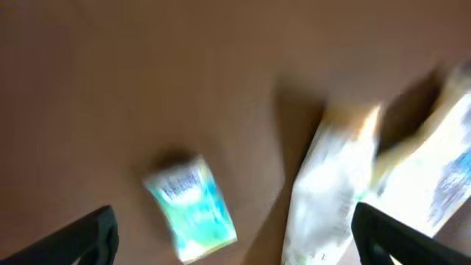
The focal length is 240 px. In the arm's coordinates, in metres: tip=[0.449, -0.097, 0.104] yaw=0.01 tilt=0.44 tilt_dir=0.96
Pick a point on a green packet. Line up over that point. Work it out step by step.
Green packet: at (182, 187)
Where the gripper would land: (203, 164)
Error right in the picture ≈ -0.016 m
Error up in the picture ≈ -0.015 m
Picture right, in the arm's axes = (cos(yaw), sin(yaw)) = (cos(0.01), sin(0.01)) = (1.000, 0.010)
Picture up, in the arm's axes = (-sin(yaw), cos(yaw)) = (-0.010, 1.000)
Move = error right · picture right + error up · picture up = -0.016 · (1.000, 0.010) + (-0.015) · (-0.010, 1.000) = (-0.016, -0.015) m
Target = tip + move = (0.449, -0.097) + (-0.016, -0.015) = (0.433, -0.112) m
Length of the move = √((-0.016)² + (-0.015)²) = 0.022 m
Lined up before moving (within 0.02 m)? 0.022 ≥ 0.02, so no
